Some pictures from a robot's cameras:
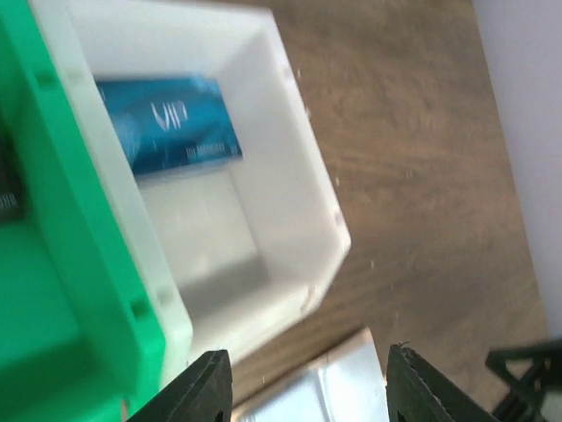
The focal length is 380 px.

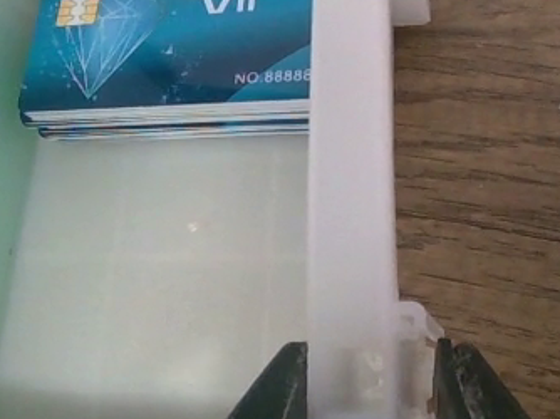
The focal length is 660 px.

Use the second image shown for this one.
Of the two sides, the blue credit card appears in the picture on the left.
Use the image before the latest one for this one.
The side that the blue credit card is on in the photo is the left.
